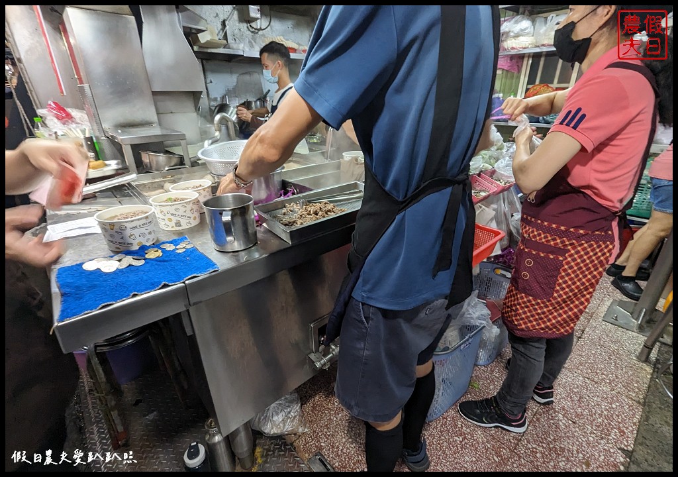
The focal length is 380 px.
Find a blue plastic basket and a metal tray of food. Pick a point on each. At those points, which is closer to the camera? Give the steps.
Blue plastic basket: pixel (454, 370), depth: about 136.2 cm
Metal tray of food: pixel (318, 225), depth: about 97.8 cm
Compare the depths: 97.8 < 136.2
Answer: metal tray of food
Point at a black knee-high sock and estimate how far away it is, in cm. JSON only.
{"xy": [418, 411], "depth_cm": 113.9}
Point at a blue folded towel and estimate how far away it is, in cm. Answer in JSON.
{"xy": [127, 278], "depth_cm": 81.2}
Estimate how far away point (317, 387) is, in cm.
151.5
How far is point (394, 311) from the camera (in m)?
0.854
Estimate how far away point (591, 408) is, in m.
1.421
